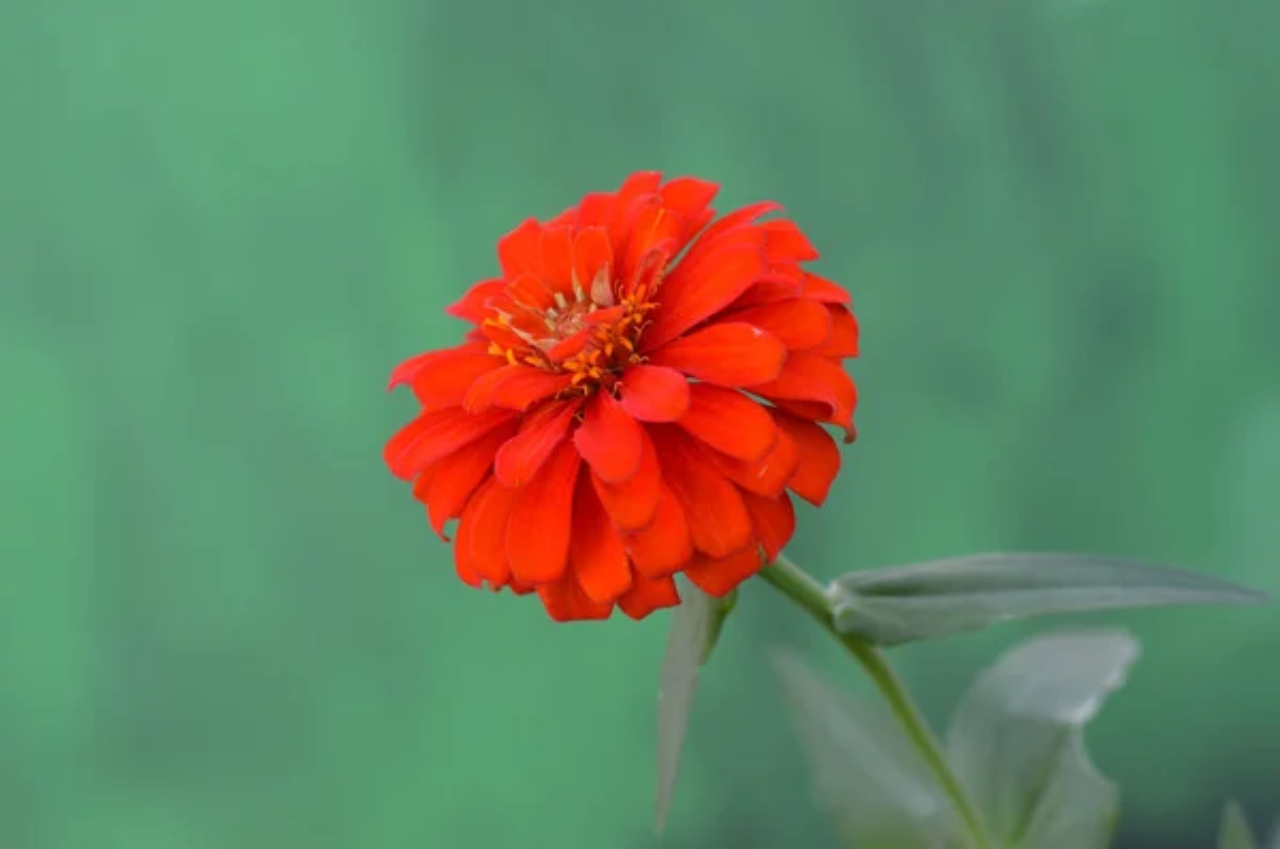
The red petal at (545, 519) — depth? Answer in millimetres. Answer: The camera is separated from the red petal at (545, 519) by 235 mm.
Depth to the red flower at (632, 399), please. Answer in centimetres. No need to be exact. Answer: The red flower at (632, 399) is at a depth of 24 cm.
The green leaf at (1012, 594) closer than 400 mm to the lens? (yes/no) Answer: Yes
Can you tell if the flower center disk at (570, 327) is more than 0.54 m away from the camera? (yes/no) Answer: No
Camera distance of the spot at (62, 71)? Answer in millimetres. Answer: The range from the camera to the spot at (62, 71) is 363 mm.
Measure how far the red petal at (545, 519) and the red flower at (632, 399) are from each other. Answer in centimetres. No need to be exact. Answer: A straight line from the red petal at (545, 519) to the red flower at (632, 399) would be 2 cm long.
